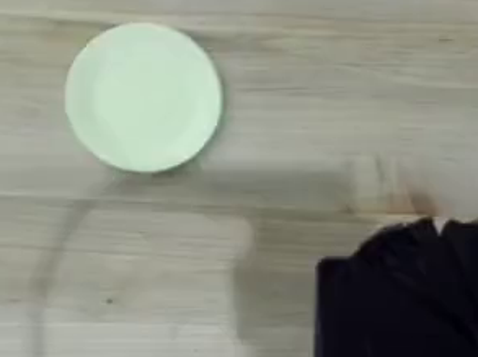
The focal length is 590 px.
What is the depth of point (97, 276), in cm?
44.3
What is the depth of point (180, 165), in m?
0.46
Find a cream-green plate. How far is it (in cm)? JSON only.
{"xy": [142, 85], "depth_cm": 45.7}
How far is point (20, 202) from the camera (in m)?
0.44
